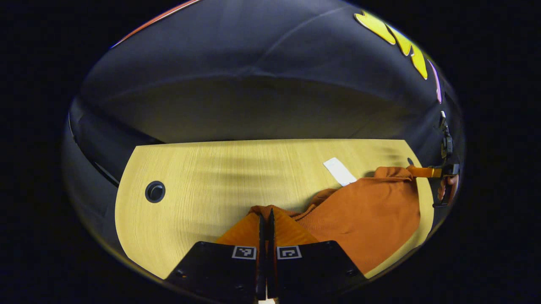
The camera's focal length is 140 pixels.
[request] Depth-wise, the spot at 247,84 or the spot at 223,71: which comes first?
1: the spot at 223,71
2: the spot at 247,84
[reply] 1: the spot at 223,71
[request] At what distance from the camera does the rust-orange garment near 372,215 appear?
1: 38.4 cm
2: 19.6 cm
[reply] 2: 19.6 cm
[request] Tell me the distance from the viewpoint to the spot at 180,87.
1: 8.6 cm
2: 12.9 cm
3: 19.3 cm
4: 5.8 cm
[reply] 2: 12.9 cm
[request] Estimate the extra distance from the camera to the desk near 220,168 compared with the spot at 193,231.
1: 6.1 cm
2: 10.0 cm
3: 2.2 cm
4: 3.7 cm
[reply] 2: 10.0 cm
[request] What is the depth value of the spot at 272,72?
1: 8.0 cm
2: 14.0 cm
[reply] 2: 14.0 cm
[request] Camera distance of the spot at 310,59?
1: 18.4 cm
2: 12.5 cm
[reply] 2: 12.5 cm
[request] What's the distance to the spot at 297,157 from the camera position?
1: 48.9 cm
2: 31.8 cm
3: 115.4 cm
4: 75.1 cm
[reply] 2: 31.8 cm
